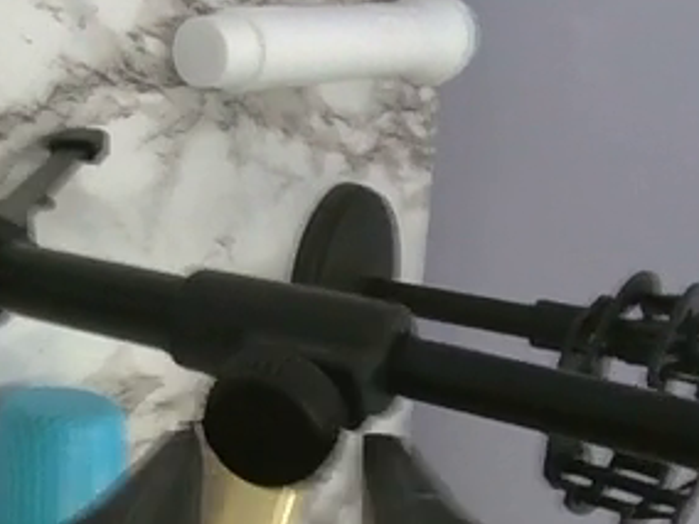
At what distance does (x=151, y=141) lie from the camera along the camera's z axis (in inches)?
13.99

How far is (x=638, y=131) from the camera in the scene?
1.997 ft

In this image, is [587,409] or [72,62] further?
[72,62]

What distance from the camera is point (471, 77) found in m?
0.644

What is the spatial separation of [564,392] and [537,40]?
51.6 centimetres

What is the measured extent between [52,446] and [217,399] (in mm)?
159

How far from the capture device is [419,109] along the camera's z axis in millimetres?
598

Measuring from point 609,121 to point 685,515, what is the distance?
29.2 cm

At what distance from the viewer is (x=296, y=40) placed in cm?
38.5

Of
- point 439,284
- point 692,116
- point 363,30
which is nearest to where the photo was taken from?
point 363,30

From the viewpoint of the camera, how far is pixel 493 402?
14.3 cm

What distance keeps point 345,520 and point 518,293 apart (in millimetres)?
194

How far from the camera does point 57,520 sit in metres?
0.276

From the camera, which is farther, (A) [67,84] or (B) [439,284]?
(B) [439,284]

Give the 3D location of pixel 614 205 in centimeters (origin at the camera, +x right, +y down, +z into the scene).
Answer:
(16.9, -3.5, 62.3)

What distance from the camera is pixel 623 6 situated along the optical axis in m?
0.600

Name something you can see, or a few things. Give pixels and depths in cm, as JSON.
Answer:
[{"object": "round knob", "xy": [271, 416], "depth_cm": 13.3}]

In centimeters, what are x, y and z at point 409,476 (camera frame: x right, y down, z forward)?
(0.7, 2.7, 11.8)
